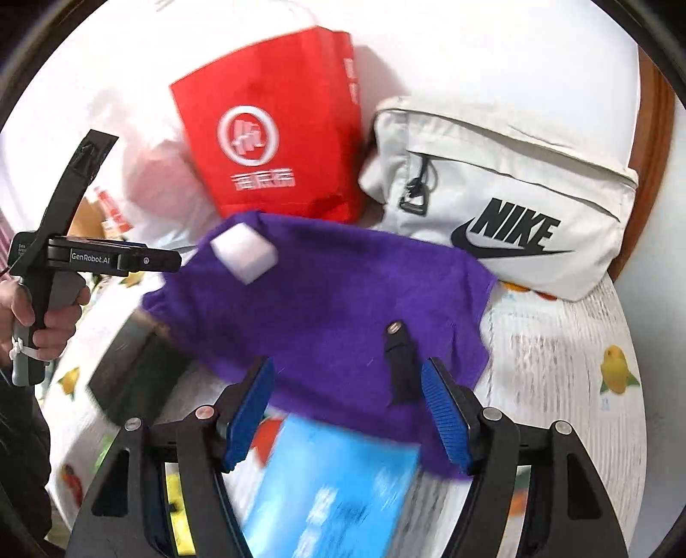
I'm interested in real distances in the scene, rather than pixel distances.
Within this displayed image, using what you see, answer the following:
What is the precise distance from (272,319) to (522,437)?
0.833 feet

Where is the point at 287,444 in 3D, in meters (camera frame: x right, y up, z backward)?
(-0.038, -0.094, -0.142)

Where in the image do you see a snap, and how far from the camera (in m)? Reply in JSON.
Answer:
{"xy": [401, 365], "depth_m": 0.210}

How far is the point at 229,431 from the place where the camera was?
0.219 feet

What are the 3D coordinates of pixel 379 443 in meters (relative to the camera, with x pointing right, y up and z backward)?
(0.018, -0.090, -0.138)

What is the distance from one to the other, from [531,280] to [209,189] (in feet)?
1.528

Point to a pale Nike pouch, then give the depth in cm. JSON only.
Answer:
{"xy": [506, 202], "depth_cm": 21.1}

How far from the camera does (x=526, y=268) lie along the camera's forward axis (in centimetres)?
23.7

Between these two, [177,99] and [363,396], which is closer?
[363,396]

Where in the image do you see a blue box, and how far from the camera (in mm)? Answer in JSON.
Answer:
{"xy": [339, 486], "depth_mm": 120}

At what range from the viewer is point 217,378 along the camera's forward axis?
237mm

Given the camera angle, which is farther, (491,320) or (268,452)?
(491,320)

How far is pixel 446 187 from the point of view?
23.4cm

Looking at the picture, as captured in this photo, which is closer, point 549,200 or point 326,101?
point 549,200

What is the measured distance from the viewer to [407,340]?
230 millimetres

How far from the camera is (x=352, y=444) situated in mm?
138

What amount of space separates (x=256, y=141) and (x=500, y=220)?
28.9cm

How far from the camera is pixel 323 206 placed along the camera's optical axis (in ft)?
1.082

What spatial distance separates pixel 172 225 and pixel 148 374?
0.261 m

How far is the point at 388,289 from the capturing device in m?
0.278
